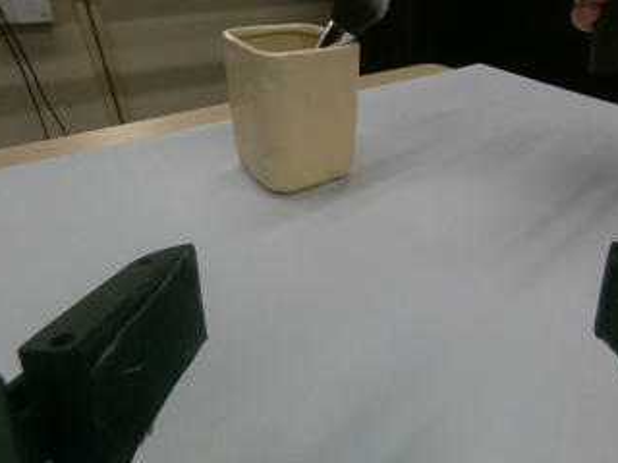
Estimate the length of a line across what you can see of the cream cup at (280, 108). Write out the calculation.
True size ~ 9.6 cm
Edge pixels: (231, 110), (357, 105)
Size in the image = sqrt((357 - 231)**2 + (110 - 105)**2) = 126 px
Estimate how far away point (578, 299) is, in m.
0.256
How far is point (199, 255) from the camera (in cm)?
27.1
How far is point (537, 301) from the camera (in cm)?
25.2
